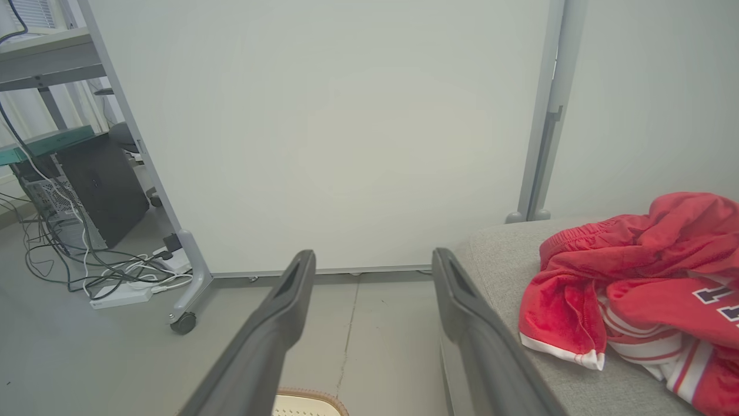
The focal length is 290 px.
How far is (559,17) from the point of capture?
604mm

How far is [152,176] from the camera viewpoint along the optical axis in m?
0.786

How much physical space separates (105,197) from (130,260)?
1.398 ft

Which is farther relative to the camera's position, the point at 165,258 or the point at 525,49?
the point at 165,258

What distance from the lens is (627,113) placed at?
66.8 centimetres

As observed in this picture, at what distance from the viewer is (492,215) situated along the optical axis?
798 mm

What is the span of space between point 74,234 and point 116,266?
0.296m

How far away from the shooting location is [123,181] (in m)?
1.542

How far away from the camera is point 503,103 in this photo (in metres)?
0.676

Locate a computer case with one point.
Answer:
(103,186)

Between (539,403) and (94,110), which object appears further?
(94,110)

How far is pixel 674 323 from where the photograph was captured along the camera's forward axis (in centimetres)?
19.6

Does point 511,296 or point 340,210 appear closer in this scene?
point 511,296

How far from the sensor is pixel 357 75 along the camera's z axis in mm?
664

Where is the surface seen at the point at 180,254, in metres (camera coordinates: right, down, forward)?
(-0.785, 0.193, 1.172)

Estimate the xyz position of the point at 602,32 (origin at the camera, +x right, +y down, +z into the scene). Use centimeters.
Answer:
(48.5, -36.6, 60.5)

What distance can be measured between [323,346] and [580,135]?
82.7 centimetres

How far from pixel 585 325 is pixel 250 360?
0.321 meters
